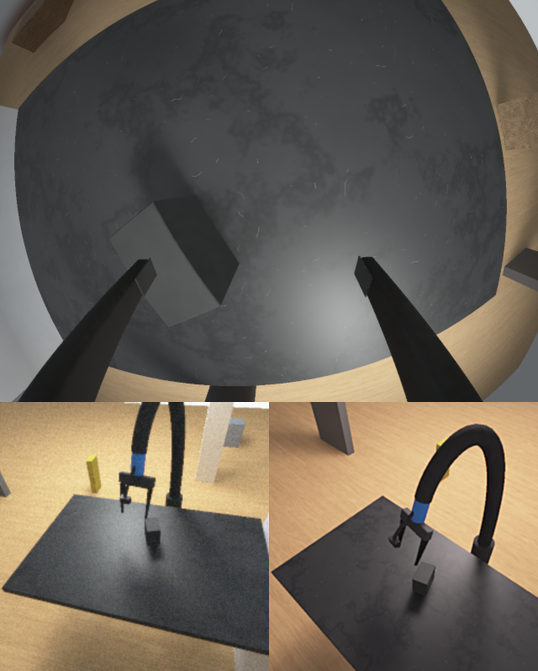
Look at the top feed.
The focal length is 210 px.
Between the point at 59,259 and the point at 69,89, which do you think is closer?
the point at 69,89

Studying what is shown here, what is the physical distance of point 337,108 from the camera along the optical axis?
0.204 metres

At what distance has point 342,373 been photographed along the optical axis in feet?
3.002

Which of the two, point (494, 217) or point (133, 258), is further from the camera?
point (494, 217)

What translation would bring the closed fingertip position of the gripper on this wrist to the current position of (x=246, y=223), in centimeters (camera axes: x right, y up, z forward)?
(-1.5, 0.8, 12.5)

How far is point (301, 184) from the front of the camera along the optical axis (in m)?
0.212

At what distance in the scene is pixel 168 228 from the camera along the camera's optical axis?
0.431 feet

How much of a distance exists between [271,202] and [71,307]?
1.424 feet

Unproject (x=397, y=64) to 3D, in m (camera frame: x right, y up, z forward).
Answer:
(0.164, 0.174, 0.195)

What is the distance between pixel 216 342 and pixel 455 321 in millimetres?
397

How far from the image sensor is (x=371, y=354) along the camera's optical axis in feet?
0.748

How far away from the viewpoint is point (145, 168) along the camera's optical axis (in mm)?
215

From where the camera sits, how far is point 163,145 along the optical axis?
0.697 feet

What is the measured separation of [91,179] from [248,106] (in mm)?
233

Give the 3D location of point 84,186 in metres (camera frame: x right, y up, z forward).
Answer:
(-0.262, 0.021, 0.220)

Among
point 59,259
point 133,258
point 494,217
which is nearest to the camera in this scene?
point 133,258

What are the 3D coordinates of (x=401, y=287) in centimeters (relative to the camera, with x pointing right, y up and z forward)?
(17.1, -11.1, 21.8)

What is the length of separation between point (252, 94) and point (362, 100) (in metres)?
0.122

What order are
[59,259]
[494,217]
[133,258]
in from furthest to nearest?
[59,259]
[494,217]
[133,258]

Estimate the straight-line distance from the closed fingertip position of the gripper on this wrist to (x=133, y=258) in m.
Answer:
0.104

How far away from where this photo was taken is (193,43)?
20.1 cm

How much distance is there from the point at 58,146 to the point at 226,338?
15.68 inches

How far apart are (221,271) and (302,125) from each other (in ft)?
0.527

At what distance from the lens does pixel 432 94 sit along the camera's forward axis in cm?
19.6

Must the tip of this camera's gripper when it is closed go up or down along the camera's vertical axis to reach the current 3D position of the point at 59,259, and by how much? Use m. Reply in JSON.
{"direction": "down", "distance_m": 0.074}

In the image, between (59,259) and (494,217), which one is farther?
(59,259)

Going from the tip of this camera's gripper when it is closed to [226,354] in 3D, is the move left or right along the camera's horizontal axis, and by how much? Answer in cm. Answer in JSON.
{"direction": "left", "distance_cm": 5.1}
